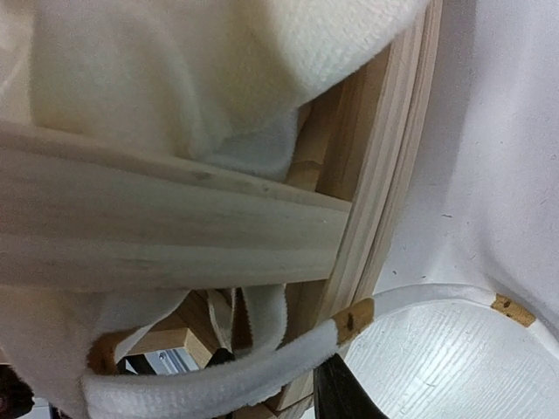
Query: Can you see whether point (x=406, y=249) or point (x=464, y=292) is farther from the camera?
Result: That's point (x=406, y=249).
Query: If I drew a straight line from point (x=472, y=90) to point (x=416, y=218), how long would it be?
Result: Close to 10.0 cm.
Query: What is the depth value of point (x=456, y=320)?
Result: Close to 16.0 cm.
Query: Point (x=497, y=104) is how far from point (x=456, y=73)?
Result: Estimated: 3.8 cm.
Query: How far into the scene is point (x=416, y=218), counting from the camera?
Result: The depth is 18.9 cm.
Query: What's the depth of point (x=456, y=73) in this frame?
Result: Looks like 17.2 cm.
